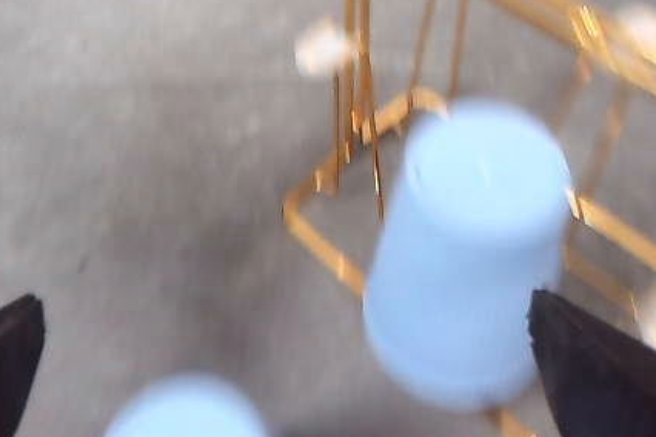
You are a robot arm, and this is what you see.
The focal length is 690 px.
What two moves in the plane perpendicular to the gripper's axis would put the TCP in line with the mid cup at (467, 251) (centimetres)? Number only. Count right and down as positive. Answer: (6.1, 4.7)
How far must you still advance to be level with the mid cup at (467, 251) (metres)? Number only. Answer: 0.106
